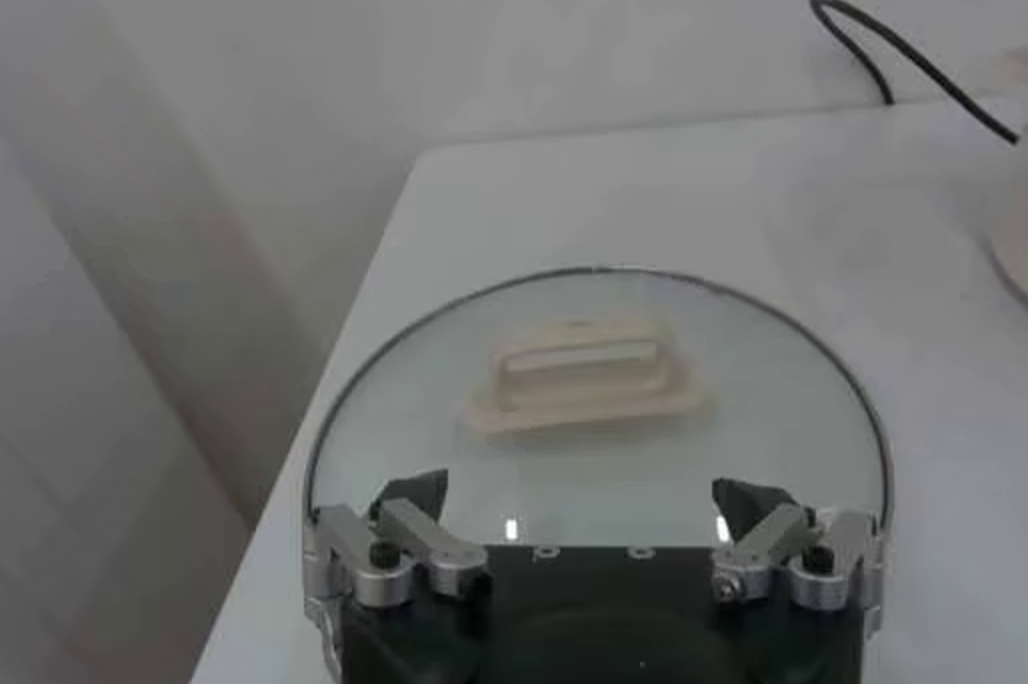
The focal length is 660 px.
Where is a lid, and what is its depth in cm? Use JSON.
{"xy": [595, 481], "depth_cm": 31.0}
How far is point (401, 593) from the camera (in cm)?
14.5
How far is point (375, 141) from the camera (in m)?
0.63
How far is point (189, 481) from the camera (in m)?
0.69
